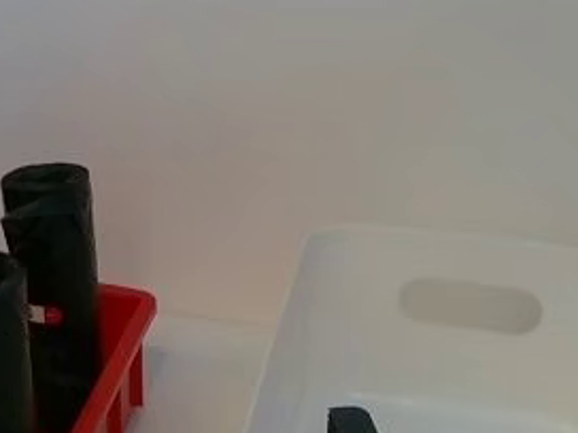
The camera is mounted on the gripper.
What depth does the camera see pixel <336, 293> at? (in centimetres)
50.8 cm

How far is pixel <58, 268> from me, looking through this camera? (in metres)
0.423 m

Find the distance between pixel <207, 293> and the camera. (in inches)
24.1 in

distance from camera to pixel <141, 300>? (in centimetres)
50.2 cm

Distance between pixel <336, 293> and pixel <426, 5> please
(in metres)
0.177 m

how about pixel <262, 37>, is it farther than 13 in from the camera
yes

